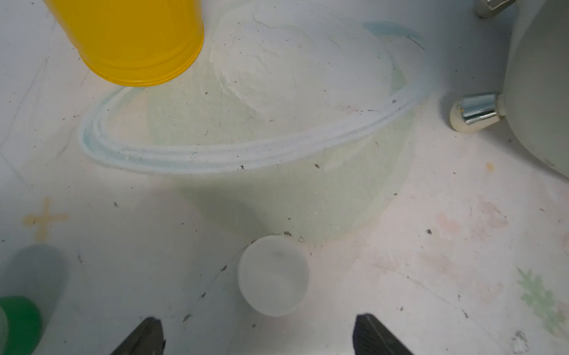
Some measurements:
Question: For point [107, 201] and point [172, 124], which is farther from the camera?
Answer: Point [172, 124].

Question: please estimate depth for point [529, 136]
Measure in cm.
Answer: About 17.0 centimetres.

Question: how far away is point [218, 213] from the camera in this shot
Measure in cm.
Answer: About 15.4 centimetres.

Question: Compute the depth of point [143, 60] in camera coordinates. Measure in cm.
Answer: About 14.8 centimetres.

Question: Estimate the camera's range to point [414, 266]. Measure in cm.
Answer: About 16.9 centimetres.

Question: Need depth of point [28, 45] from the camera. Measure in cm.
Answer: About 16.1 centimetres.

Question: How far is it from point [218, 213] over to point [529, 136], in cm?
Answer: About 19.4 centimetres.

